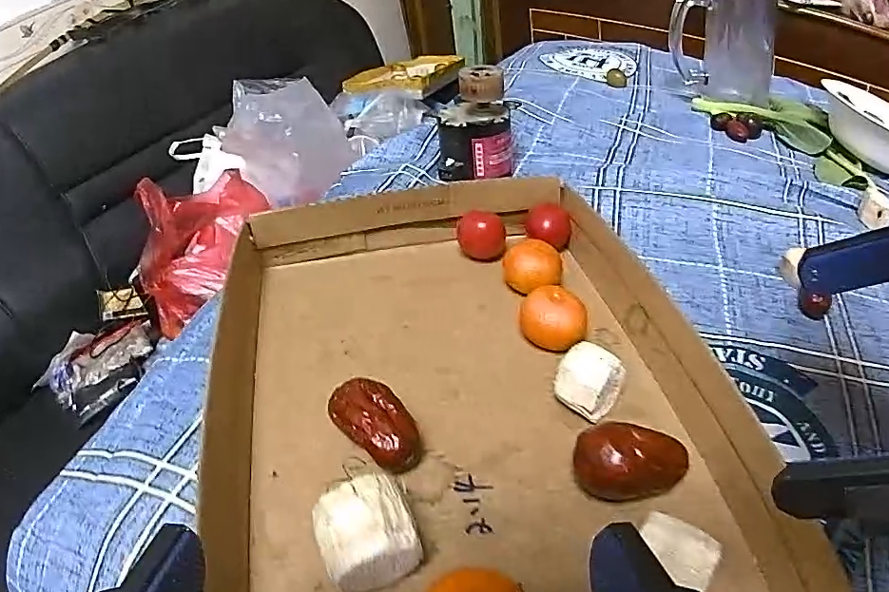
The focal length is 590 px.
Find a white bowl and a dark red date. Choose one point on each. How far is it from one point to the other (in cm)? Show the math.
White bowl: at (871, 129), depth ≈ 37.0 cm
Dark red date: at (369, 412), depth ≈ 22.5 cm
Difference in the image plane ≈ 50.5 cm
Depth difference = 37.0 - 22.5 = 14.5 cm
Total distance = √(difference in the image plane² + depth difference²) = √(50.5² + 14.5²) = 52.5 cm
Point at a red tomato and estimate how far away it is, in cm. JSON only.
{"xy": [549, 223], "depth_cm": 33.4}
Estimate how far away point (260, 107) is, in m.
0.75
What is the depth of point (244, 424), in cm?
25.2
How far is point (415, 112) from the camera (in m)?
1.08
